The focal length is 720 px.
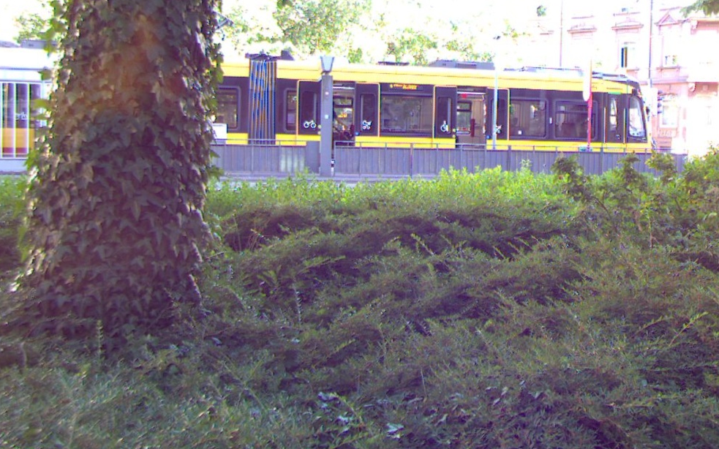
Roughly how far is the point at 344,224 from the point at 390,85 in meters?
17.0

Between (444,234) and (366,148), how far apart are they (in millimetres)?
14793

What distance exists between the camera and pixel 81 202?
3.42 m

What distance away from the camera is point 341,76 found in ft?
71.5

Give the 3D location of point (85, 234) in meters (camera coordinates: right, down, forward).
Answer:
(-1.23, 0.03, 3.48)

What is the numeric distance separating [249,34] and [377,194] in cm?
3172

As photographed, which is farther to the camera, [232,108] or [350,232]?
[232,108]

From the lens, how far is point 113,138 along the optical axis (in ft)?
11.1

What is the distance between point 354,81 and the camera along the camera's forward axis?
70.9 ft

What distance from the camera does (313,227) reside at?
581cm

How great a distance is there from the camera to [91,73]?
341 cm

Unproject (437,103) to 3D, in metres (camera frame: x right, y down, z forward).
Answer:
(2.43, -3.58, 21.83)

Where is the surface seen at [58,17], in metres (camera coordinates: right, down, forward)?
(-1.40, -0.95, 3.51)

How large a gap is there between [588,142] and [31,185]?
63.2 feet

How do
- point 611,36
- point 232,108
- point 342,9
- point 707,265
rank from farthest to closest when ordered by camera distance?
point 611,36 → point 342,9 → point 232,108 → point 707,265

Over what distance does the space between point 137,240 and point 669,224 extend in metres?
3.77

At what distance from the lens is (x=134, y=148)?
3508mm

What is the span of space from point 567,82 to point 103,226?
20945mm

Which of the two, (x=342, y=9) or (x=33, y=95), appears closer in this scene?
(x=33, y=95)

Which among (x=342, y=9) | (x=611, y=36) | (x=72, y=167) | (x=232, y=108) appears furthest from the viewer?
(x=611, y=36)

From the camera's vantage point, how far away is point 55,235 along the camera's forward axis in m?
3.44

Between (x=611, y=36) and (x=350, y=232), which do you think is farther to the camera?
(x=611, y=36)

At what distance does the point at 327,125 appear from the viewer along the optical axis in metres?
19.6
